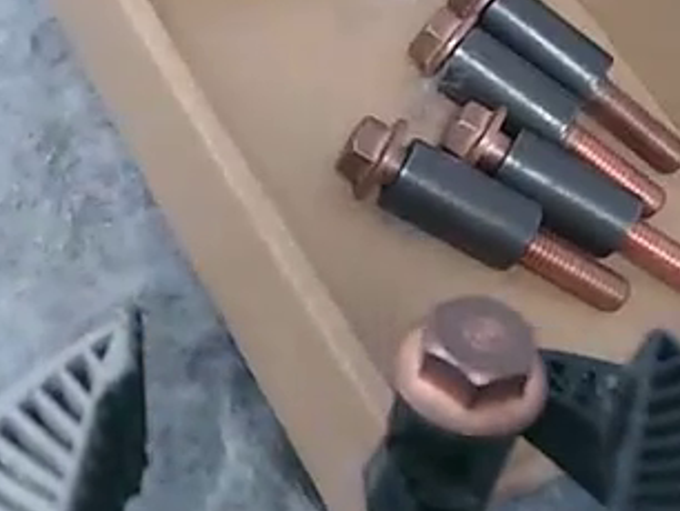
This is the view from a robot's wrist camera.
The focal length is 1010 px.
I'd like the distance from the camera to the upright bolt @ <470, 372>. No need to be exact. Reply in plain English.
The distance from the camera to the upright bolt @ <470, 372> is 12cm.
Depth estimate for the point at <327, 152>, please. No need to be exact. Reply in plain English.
The depth of the point at <327, 152> is 23cm.
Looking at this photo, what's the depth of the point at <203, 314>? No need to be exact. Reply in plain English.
In camera coordinates, the point at <203, 314> has a depth of 20cm.
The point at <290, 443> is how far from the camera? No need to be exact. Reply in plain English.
In this image, the depth of the point at <290, 443> is roughly 20cm.
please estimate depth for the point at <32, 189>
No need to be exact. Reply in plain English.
In camera coordinates, the point at <32, 189> has a depth of 20cm.
